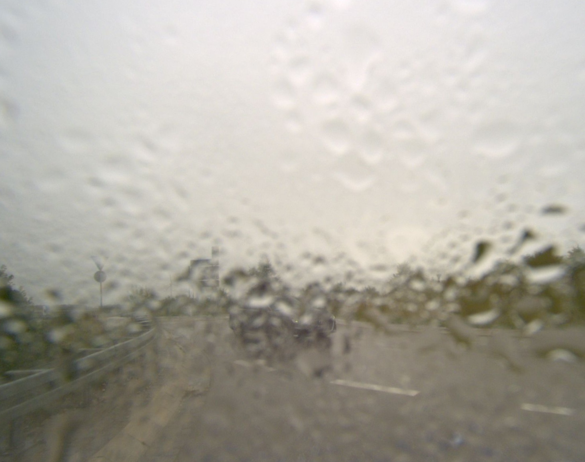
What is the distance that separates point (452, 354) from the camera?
801cm

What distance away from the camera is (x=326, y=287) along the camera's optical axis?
178ft

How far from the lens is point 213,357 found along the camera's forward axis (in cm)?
922

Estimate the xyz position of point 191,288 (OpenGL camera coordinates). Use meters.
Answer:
(-7.51, -4.46, -28.18)

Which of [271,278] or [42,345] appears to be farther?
[271,278]

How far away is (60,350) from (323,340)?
7.95 m

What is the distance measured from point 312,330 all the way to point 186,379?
4350 millimetres

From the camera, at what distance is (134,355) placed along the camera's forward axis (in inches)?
212

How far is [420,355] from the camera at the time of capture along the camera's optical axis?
318 inches

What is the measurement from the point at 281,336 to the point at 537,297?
34.2 feet

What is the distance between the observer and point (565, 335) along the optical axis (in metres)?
8.91

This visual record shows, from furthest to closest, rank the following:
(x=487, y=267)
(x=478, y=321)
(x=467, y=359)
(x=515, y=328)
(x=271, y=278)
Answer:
1. (x=271, y=278)
2. (x=487, y=267)
3. (x=478, y=321)
4. (x=515, y=328)
5. (x=467, y=359)

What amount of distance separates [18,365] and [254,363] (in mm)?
5447

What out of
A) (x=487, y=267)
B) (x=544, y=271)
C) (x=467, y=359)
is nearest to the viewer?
(x=467, y=359)

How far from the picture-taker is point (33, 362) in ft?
31.2

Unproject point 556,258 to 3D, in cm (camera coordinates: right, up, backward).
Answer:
(1398, -139, -1798)

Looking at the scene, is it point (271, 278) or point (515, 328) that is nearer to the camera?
point (515, 328)

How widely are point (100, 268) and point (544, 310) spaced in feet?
67.3

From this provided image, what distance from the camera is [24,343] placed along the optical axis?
33.5 ft

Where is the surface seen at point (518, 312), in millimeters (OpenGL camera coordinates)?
(8373, -2952, -12349)

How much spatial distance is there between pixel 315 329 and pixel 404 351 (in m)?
2.75

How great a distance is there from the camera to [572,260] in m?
16.8

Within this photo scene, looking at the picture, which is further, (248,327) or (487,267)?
(487,267)
